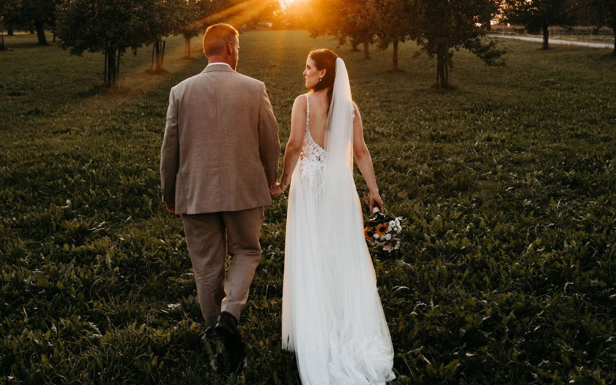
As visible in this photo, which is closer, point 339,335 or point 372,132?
point 339,335

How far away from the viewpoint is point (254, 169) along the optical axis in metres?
4.14

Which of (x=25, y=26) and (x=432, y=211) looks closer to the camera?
(x=432, y=211)

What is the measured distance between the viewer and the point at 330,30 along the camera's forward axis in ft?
123

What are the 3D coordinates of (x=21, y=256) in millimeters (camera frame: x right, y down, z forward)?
(-3718, 834, 6219)

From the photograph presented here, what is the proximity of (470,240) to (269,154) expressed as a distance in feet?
12.2

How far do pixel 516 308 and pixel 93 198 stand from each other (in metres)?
6.77

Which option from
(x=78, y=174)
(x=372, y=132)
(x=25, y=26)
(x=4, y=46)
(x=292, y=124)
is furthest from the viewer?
(x=25, y=26)

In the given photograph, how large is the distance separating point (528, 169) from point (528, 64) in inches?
996

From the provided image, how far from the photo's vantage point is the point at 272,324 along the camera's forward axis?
15.7 ft

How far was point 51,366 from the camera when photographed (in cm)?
400

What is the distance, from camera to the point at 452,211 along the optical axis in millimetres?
7771

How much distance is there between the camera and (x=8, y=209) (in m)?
7.81

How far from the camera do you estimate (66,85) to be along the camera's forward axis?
79.8 feet

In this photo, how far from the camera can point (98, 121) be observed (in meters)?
15.1

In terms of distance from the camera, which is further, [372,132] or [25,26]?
[25,26]

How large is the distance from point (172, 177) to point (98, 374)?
5.70ft

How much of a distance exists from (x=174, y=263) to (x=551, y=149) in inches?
351

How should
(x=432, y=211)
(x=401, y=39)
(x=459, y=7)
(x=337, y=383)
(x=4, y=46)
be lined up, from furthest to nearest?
(x=4, y=46) → (x=401, y=39) → (x=459, y=7) → (x=432, y=211) → (x=337, y=383)

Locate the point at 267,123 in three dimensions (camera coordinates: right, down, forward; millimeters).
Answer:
(-352, -588, 4153)

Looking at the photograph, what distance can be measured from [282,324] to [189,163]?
1676 mm

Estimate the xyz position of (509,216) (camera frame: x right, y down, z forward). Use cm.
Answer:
(309, 37, 753)

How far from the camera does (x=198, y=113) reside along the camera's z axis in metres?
3.91
